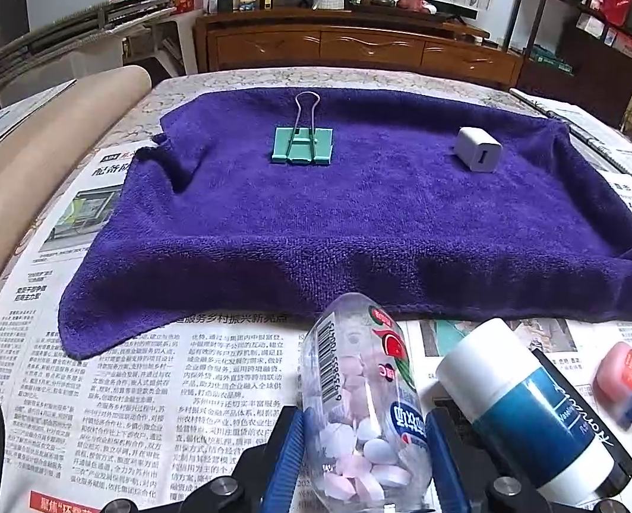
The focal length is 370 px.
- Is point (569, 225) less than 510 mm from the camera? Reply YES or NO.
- YES
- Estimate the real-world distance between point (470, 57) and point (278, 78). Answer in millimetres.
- Around 1838 mm, point to point.
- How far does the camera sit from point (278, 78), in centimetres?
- Somewhere near 44.2 cm.
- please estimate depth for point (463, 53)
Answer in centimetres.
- About 173.7 cm.
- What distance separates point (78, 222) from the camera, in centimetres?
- Roughly 22.7 cm from the viewpoint.
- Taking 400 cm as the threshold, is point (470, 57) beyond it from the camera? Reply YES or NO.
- NO
